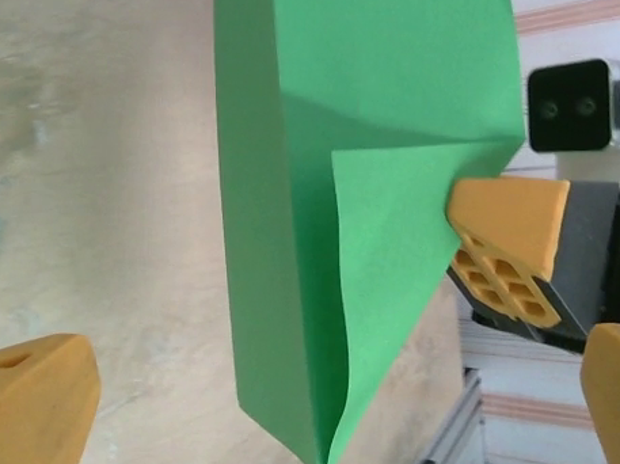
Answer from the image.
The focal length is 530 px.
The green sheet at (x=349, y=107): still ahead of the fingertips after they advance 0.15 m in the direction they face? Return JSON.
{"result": false}
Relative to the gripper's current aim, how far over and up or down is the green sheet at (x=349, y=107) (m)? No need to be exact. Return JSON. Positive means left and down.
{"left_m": 0.00, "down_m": -0.01}
